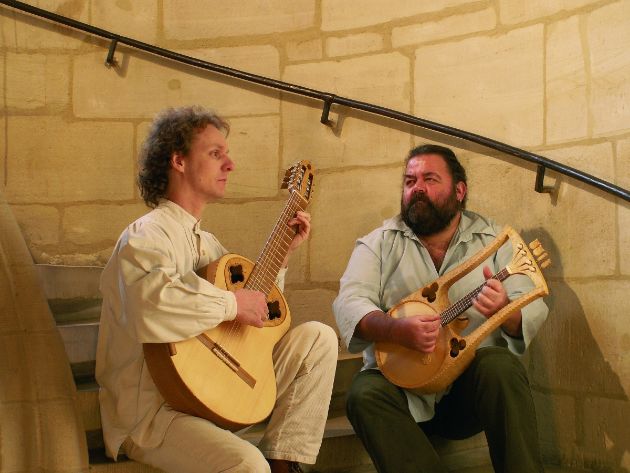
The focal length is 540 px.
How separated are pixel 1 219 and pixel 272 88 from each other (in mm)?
1822

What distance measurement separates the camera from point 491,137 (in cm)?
282

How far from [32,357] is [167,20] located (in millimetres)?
2332

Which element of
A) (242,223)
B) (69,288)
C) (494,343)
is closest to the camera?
(494,343)

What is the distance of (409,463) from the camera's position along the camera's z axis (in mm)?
1762

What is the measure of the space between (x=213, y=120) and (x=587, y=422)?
210cm

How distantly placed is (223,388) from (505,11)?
2.42 metres

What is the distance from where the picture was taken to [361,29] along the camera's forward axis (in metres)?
3.17

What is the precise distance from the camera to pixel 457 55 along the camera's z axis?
2.95 m

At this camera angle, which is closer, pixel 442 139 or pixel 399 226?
pixel 399 226

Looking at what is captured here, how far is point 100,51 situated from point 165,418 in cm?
253

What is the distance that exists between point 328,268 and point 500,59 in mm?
1466

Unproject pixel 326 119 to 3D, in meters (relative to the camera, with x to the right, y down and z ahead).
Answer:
(0.07, -0.67, 3.10)

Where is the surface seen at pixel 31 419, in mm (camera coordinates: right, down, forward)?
(-903, 583, 1711)

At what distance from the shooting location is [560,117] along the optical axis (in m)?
2.63

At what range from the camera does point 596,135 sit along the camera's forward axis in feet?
8.23

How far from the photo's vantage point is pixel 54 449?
1696mm

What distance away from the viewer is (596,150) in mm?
2504

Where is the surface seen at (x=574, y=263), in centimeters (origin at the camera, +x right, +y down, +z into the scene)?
(122, 13, 252)

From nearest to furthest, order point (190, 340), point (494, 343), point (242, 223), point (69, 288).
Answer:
point (190, 340) < point (494, 343) < point (69, 288) < point (242, 223)

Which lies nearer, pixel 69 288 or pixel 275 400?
pixel 275 400

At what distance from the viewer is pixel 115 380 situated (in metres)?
1.66

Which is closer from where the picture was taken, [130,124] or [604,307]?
[604,307]
